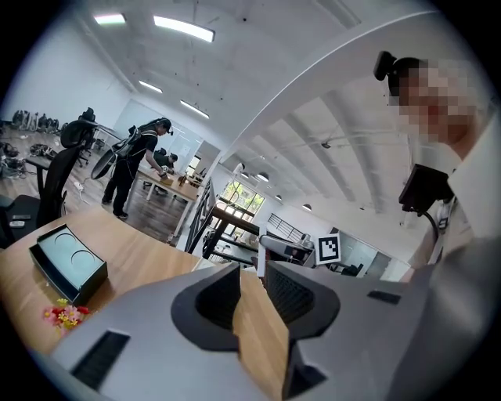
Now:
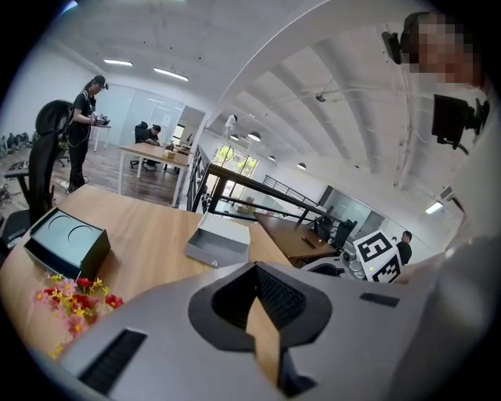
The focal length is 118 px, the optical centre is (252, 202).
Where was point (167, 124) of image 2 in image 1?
[184, 154]
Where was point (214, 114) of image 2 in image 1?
[229, 153]
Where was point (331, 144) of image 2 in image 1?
[336, 187]
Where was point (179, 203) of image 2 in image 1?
[181, 233]
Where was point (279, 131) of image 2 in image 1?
[287, 173]
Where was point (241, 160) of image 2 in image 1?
[249, 197]
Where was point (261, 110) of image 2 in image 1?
[271, 152]
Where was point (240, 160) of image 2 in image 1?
[248, 196]
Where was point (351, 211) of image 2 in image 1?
[357, 253]
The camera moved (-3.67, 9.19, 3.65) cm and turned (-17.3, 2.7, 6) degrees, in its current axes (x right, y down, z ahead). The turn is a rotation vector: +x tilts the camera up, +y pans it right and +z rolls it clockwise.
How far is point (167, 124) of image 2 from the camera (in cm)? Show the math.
In image 1: (184, 154)
Lens distortion: too large to triangulate
Estimated depth ≈ 345.4 cm
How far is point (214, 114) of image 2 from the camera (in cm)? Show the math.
In image 1: (229, 153)
Lens distortion: too large to triangulate
Estimated depth ≈ 322.7 cm
